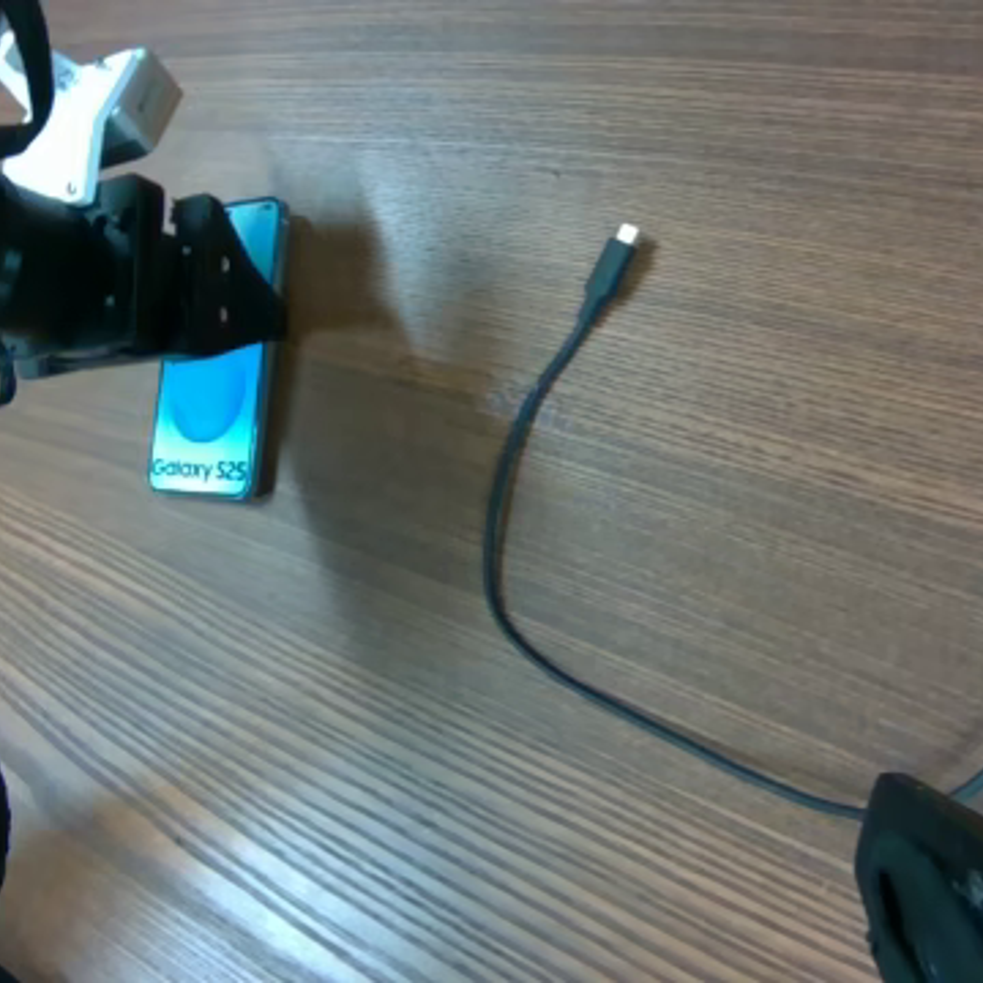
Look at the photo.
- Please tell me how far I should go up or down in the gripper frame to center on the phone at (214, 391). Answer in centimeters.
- down: 6.2 cm
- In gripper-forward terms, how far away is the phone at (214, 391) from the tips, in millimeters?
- 331 mm
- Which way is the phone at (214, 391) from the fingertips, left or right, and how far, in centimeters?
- left: 10.7 cm
